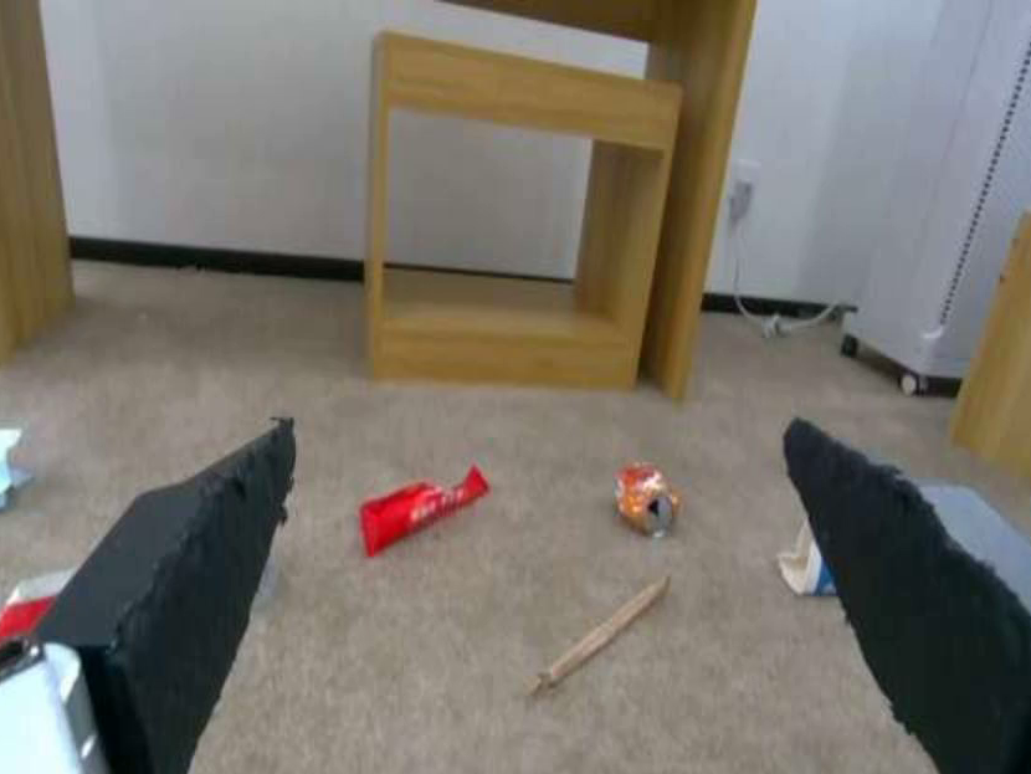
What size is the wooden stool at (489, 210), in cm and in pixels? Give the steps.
Real size ≈ 58.6 cm
Opposite edges: (370, 204), (661, 220)
Size in the image = √((661 - 370)² + (220 - 204)²) = 291 px
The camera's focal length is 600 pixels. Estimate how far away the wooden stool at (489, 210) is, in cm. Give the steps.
Depth = focal length · real size / size in the image = 600 · 58.6 / 291 = 120.8 cm
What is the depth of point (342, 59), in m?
1.563
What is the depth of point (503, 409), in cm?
116.3
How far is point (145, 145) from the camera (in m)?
1.511
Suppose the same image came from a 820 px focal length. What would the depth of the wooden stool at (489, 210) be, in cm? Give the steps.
Depth = focal length · real size / size in the image = 820 · 58.6 / 291 = 165.1 cm
